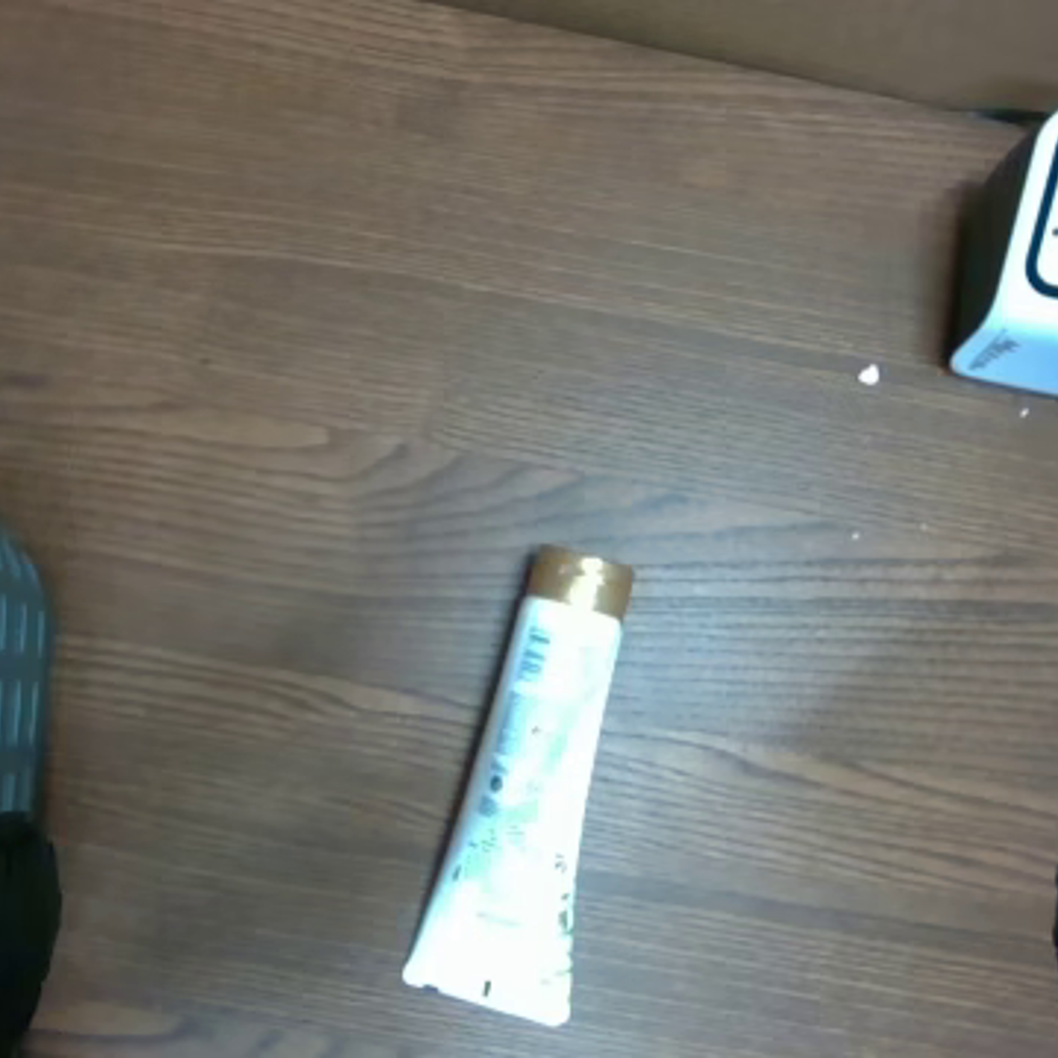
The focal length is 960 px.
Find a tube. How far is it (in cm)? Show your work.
Location: (489, 956)
Edges: (483, 1003), (613, 566)
Apparent span = √((613 − 483)² + (1003 − 566)²) = 456 px
Actual span ≈ 20.9 cm
Depth = focal length × actual span ÷ apparent span = 960 × 20.9 ÷ 456 = 44.0 cm
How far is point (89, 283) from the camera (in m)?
0.491
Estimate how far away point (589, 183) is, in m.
0.523
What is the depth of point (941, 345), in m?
0.524
